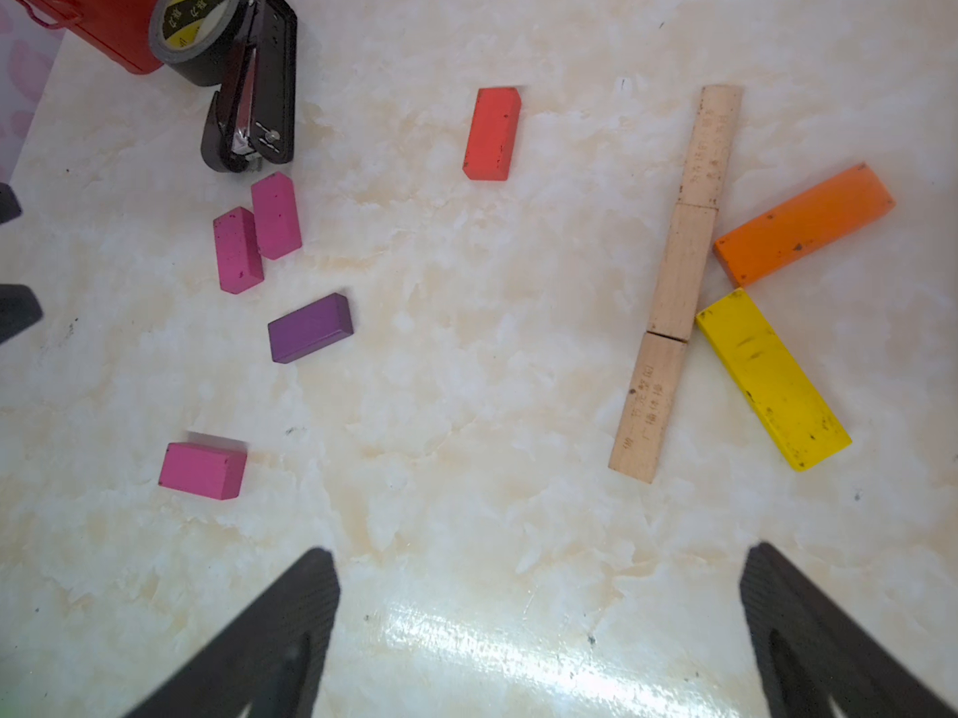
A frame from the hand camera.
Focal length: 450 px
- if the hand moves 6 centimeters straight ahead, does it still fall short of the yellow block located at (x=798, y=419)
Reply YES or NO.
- YES.
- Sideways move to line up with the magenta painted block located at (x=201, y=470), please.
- Left 23.6 centimeters.
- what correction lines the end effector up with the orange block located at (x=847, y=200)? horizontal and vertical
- Right 17.3 centimeters, up 2.9 centimeters.
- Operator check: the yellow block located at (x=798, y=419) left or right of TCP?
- Right.
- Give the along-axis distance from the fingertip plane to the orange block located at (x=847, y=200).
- Roughly 18.8 centimeters.
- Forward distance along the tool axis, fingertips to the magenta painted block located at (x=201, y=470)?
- Roughly 17.8 centimeters.
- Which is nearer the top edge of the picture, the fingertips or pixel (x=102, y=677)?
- The fingertips.
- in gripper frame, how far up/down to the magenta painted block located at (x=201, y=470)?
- Down 14.8 centimeters.
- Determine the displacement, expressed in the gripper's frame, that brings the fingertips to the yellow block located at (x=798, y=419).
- Right 13.7 centimeters, down 6.1 centimeters, forward 12.5 centimeters.
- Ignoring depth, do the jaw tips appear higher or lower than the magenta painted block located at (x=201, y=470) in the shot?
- Lower.
